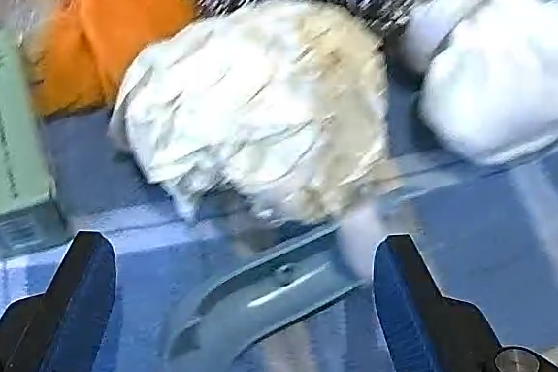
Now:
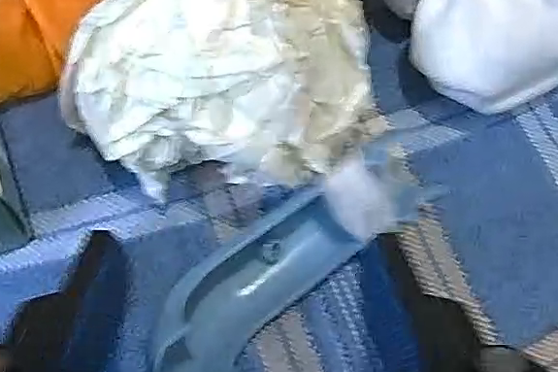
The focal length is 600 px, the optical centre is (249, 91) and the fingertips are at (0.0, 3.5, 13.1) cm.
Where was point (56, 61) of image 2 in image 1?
[107, 84]
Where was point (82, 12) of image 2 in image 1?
[136, 45]
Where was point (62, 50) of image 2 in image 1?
[115, 76]
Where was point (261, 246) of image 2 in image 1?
[274, 267]
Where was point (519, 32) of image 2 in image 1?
[519, 95]
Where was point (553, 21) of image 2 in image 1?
[550, 88]
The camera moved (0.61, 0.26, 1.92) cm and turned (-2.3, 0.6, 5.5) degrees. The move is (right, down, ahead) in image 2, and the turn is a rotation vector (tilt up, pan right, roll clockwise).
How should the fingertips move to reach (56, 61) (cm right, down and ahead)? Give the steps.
Match in image 1: (107, 84)
Lens distortion: small
With the camera's turn undone = (107, 84) rotated by (2.3, -0.6, -5.5) degrees = (99, 74)
Parallax in x = 99 - 56 = 43 px
Pixels from centre = 99 - 249 = -150 px
Depth = (focal length * move right - pixels from centre * move ahead) / parallax = (600 * 0.61 - (-150) * 1.92) / 43 = (366 - (-288)) / 43 = 654 / 43 = 15.2 cm
Right of the camera: about -5.1 cm
Down from the camera: about -0.8 cm
Offset = (right, down, depth) - fingertips = (-5.1, -0.8, 15.2) - (0.0, 3.5, 13.1) = (-5.1, -4.3, 2.1) cm
Between the fingers? no
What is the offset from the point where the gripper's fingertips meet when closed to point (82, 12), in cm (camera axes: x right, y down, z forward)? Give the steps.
Match in image 1: (136, 45)
Lens distortion: small
With the camera's turn undone = (136, 45) rotated by (2.3, -0.6, -5.5) degrees = (124, 32)
Parallax in x = 124 - 82 = 42 px
Pixels from centre = 124 - 249 = -125 px
Depth = (focal length * move right - pixels from centre * move ahead) / parallax = (600 * 0.61 - (-125) * 1.92) / 42 = (366 - (-240)) / 42 = 606 / 42 = 14.4 cm
Right of the camera: about -4.2 cm
Down from the camera: about -2.0 cm
Offset = (right, down, depth) - fingertips = (-4.2, -2.0, 14.4) - (0.0, 3.5, 13.1) = (-4.2, -5.5, 1.3) cm
Between the fingers? no
